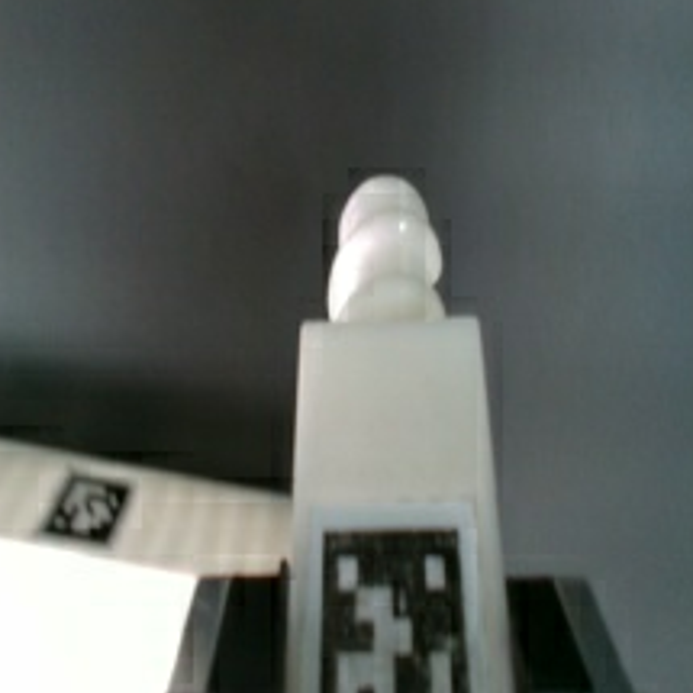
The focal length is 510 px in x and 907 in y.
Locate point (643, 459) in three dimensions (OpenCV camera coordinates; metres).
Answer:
(0.108, 0.023, 0.186)

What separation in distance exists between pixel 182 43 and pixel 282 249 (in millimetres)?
46

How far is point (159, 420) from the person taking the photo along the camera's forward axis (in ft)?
0.584

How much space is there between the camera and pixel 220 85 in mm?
156

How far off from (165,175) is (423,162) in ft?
0.268

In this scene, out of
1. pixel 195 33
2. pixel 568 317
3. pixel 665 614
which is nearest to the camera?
pixel 195 33

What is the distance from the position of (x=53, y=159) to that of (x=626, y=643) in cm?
23.0

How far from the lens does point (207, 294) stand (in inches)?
6.67

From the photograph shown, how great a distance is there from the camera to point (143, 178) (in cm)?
16.1

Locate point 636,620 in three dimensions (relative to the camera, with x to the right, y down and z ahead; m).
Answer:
(0.115, 0.061, 0.200)

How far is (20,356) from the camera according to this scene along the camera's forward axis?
0.172 meters

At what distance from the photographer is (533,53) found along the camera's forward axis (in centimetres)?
15.6

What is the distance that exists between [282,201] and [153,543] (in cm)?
7.3

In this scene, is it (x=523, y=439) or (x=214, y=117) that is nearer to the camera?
(x=214, y=117)

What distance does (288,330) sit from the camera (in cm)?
17.3

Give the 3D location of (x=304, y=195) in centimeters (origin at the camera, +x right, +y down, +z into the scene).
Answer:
(-1.3, -2.7, 16.3)

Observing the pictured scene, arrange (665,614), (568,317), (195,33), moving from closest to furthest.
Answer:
1. (195,33)
2. (568,317)
3. (665,614)

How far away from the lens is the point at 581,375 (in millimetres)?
178

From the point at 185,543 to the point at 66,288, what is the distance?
6.1 centimetres

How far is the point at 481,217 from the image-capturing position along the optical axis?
16.6 centimetres

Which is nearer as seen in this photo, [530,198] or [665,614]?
[530,198]

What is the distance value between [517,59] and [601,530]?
0.105 meters

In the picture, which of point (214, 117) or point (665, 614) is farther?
point (665, 614)
